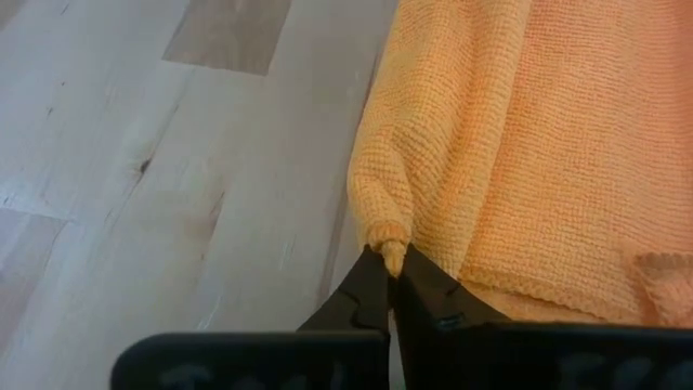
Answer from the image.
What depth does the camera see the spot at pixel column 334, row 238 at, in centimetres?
11.9 centimetres
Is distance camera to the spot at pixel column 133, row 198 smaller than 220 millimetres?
yep
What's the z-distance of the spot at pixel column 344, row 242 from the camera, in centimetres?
11.8 centimetres
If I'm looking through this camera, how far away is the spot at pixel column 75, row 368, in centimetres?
10.3 centimetres
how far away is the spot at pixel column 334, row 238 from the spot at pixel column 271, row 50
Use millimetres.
86 millimetres
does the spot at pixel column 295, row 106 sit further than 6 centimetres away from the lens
yep
